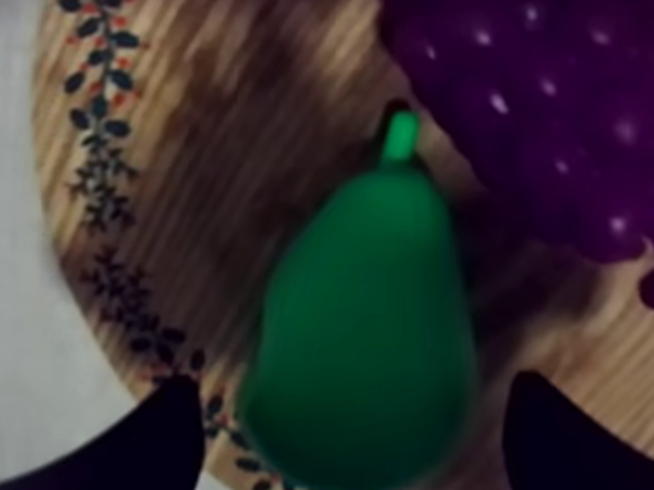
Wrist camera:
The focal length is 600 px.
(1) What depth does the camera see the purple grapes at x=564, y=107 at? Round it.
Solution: 10 centimetres
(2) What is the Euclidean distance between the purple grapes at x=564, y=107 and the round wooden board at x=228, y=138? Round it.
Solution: 9 centimetres
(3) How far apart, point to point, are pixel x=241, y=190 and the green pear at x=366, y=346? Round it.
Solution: 6 centimetres
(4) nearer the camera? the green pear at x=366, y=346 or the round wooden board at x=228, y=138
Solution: The green pear
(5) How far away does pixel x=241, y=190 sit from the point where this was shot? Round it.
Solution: 16 centimetres
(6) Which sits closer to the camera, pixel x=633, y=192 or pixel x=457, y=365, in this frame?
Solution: Pixel x=633, y=192
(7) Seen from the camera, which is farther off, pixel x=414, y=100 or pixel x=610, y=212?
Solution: Pixel x=414, y=100
